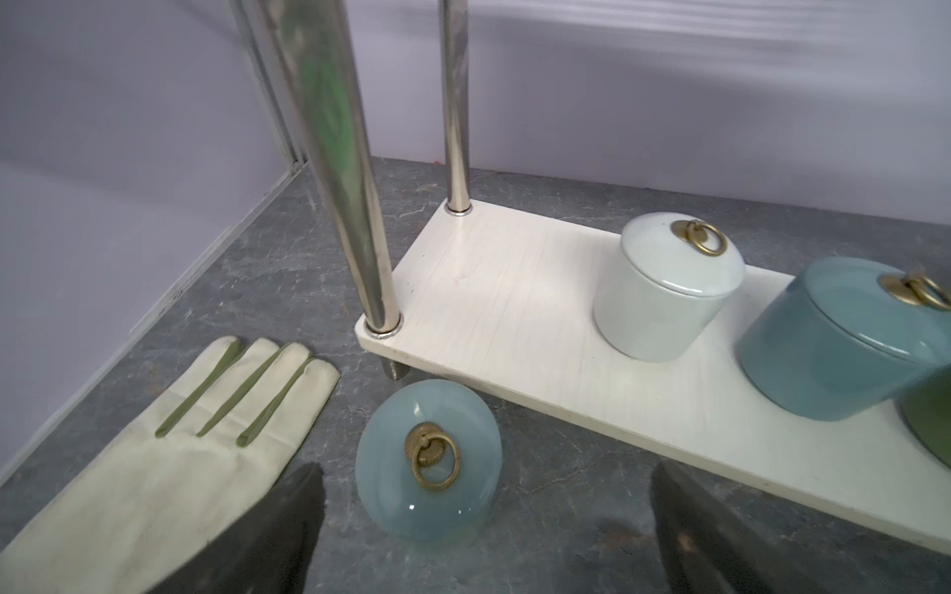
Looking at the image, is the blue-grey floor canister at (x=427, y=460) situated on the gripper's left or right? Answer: left
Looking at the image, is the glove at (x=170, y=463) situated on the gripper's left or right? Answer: left
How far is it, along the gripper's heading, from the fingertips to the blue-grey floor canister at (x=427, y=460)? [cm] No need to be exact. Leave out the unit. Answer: 6
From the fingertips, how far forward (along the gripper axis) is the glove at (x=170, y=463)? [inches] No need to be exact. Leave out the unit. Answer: 4
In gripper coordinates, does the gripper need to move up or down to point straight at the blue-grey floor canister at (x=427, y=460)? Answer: down
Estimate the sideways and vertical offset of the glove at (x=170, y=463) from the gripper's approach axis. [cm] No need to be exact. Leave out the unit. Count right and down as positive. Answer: (-23, 13)
